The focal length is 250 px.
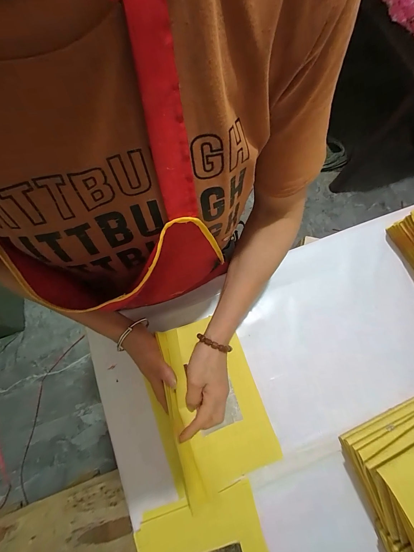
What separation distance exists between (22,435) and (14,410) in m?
0.121

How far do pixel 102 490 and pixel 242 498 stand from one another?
97.4cm

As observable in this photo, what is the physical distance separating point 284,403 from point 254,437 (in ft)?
0.323

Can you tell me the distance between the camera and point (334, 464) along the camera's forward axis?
1.280 feet

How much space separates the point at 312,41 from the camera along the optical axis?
0.150m

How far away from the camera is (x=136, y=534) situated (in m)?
0.352

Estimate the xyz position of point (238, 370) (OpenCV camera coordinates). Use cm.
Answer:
(5.1, 15.2, 40.6)

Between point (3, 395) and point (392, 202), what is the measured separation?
240.6cm

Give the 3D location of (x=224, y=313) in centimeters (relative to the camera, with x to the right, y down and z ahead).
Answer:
(2.4, 4.9, 33.6)

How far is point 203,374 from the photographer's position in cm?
31.7

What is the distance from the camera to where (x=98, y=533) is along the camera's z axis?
0.980m

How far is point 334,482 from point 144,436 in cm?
29.8

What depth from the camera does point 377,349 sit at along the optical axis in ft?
1.497

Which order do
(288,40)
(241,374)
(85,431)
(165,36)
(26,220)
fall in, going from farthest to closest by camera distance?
(85,431)
(241,374)
(26,220)
(288,40)
(165,36)

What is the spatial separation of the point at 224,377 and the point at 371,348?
301mm

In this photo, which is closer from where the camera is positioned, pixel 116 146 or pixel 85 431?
pixel 116 146

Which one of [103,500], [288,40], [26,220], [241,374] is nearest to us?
[288,40]

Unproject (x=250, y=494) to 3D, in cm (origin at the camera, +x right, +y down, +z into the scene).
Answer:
(6.3, 32.1, 37.0)

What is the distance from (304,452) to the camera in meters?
0.403

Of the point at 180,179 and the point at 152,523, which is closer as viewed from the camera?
the point at 180,179

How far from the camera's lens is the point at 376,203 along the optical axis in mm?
1531

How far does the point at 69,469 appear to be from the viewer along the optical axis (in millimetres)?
1142

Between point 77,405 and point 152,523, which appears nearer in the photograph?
point 152,523
